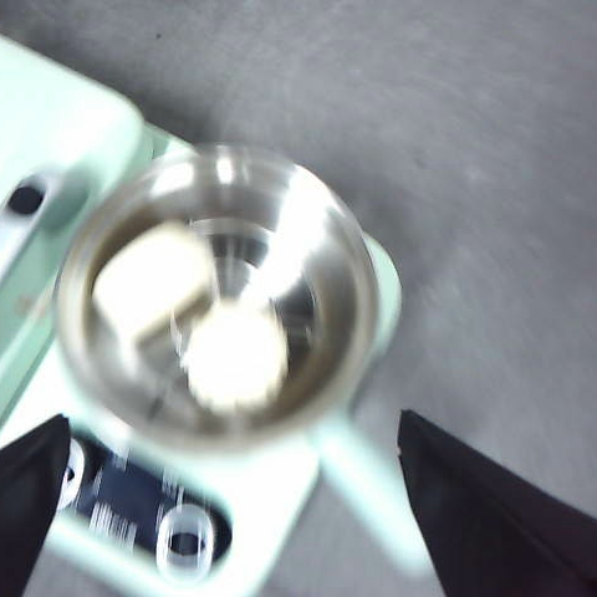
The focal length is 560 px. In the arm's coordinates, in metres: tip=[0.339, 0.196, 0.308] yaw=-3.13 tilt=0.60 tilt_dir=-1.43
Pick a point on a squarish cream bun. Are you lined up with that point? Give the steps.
Squarish cream bun: at (151, 280)
Where the gripper would land if lowered straight down: (258, 428)
Error right in the image: about -0.053 m
Error up in the image: about 0.072 m
Image right, in the arm's axes = (cos(yaw), sin(yaw)) = (cos(-3.13), sin(-3.13)) = (-1.000, -0.012)
Image up, in the arm's axes = (-sin(yaw), cos(yaw)) = (0.012, -1.000)
Move = error right * image right + error up * image up = -0.053 * (-1.000, -0.012) + 0.072 * (0.012, -1.000) = (0.054, -0.071) m
Target = tip + move = (0.339, 0.196) + (0.054, -0.071) = (0.393, 0.125) m
Distance to move = sqrt(0.054^2 + (-0.071)^2) = 0.089 m
Lined up (within 0.02 m)? 0.089 >= 0.02, so no
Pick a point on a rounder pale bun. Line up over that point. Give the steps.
Rounder pale bun: at (235, 355)
Where the gripper would land if lowered straight down: (258, 428)
Error right in the image: about -0.012 m
Error up in the image: about 0.036 m
Image right, in the arm's axes = (cos(yaw), sin(yaw)) = (cos(-3.13), sin(-3.13)) = (-1.000, -0.012)
Image up, in the arm's axes = (-sin(yaw), cos(yaw)) = (0.012, -1.000)
Move = error right * image right + error up * image up = -0.012 * (-1.000, -0.012) + 0.036 * (0.012, -1.000) = (0.012, -0.036) m
Target = tip + move = (0.339, 0.196) + (0.012, -0.036) = (0.351, 0.160) m
Distance to move = sqrt(0.012^2 + (-0.036)^2) = 0.038 m
Lined up already (within 0.02 m)? 0.038 >= 0.02, so no
